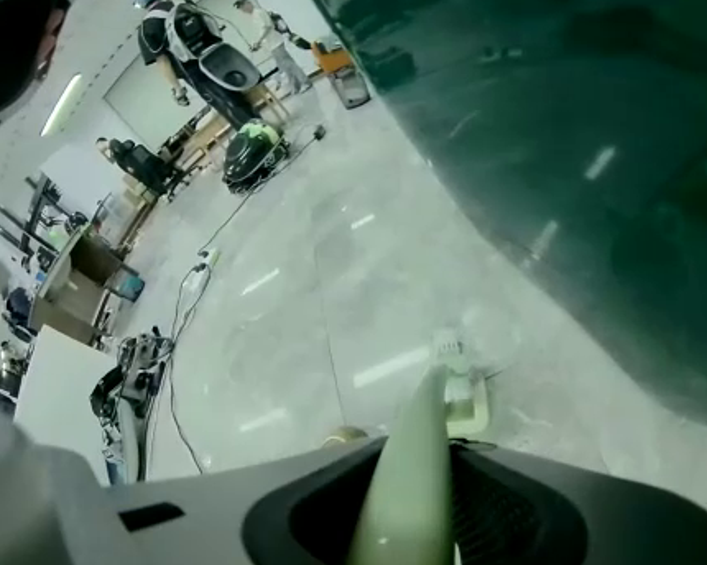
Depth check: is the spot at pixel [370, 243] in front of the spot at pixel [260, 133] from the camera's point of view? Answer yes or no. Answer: yes
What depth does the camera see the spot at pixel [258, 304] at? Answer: 789 millimeters
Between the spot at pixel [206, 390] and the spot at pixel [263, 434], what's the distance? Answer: 322 millimeters
